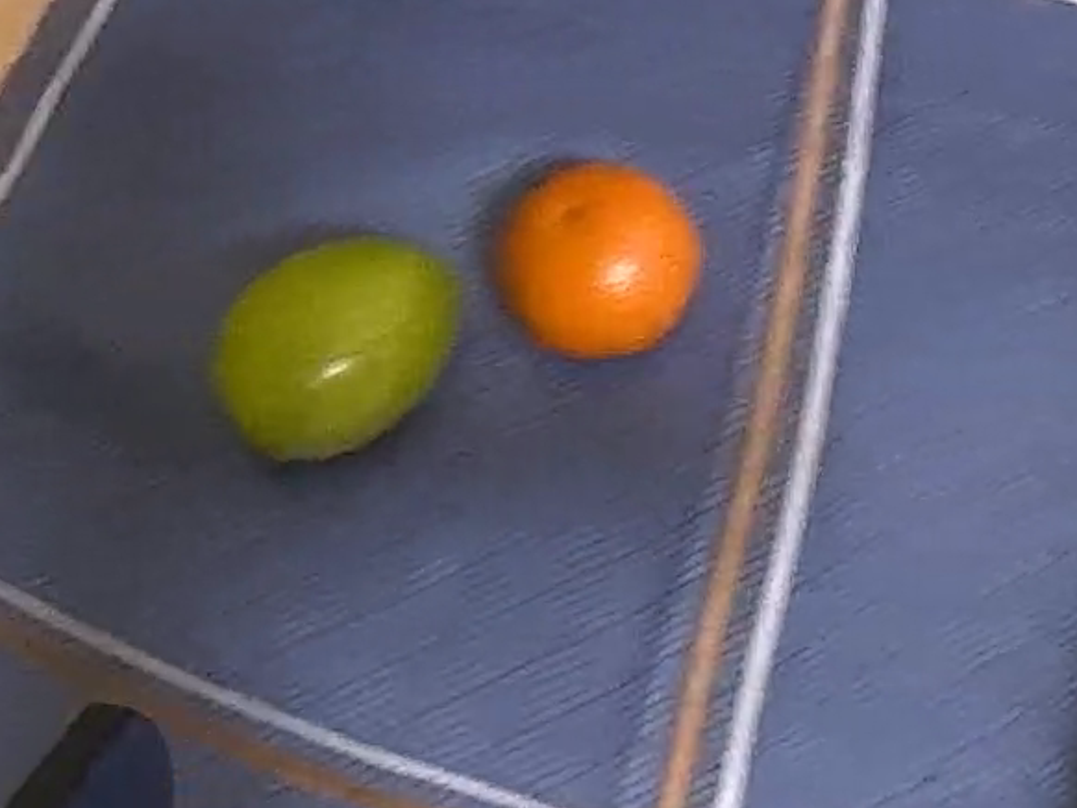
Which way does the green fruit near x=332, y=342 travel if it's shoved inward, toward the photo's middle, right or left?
Right.

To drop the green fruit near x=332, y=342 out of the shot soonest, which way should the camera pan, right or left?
Right.

